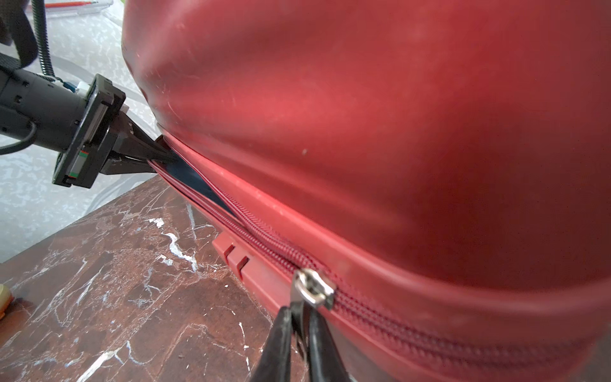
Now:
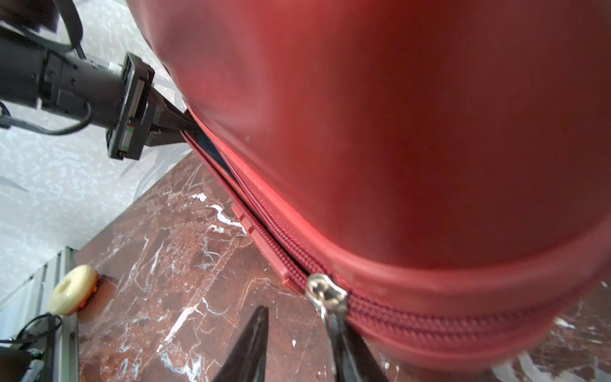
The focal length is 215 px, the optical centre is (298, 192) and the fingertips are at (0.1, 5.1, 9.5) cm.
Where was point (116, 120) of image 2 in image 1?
[68, 143]
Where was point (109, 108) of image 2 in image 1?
[60, 129]
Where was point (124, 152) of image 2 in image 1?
[73, 178]
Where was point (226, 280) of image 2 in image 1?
[159, 322]
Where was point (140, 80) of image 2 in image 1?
[103, 105]
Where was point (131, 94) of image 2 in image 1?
[89, 118]
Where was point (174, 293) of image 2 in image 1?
[97, 331]
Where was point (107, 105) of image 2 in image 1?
[58, 127]
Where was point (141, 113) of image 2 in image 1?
[99, 139]
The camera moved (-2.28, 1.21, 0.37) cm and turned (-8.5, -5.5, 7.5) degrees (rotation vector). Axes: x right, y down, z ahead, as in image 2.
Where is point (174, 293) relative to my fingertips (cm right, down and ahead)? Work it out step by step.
In image 1: (97, 331)
Lens distortion: small, but non-square pixels can throw off triangulation
Depth by eye ≈ 27.1 cm
Right of the camera ≈ -15.6 cm
Down from the camera ≈ 11.8 cm
Offset = (right, down, depth) − fingertips = (-15.6, 11.8, 27.1) − (0.1, 5.1, 9.5) = (-15.7, 6.7, 17.6) cm
Between the fingers? no
